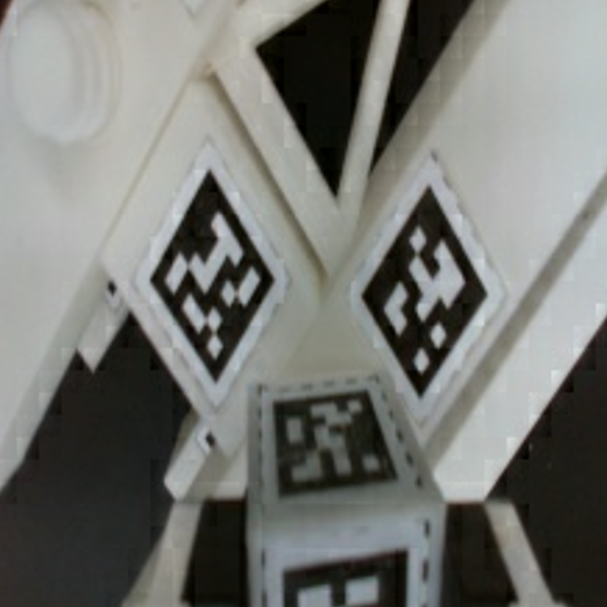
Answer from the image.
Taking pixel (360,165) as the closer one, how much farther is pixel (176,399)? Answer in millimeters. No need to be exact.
111 millimeters.

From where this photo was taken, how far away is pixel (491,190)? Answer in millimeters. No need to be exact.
95 millimeters.

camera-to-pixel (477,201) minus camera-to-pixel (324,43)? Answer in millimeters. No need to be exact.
-83 millimeters.

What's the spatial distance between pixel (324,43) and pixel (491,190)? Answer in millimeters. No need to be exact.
100 millimeters.

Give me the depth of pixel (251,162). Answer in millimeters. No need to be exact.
99 millimeters.

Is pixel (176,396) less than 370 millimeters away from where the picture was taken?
Yes.

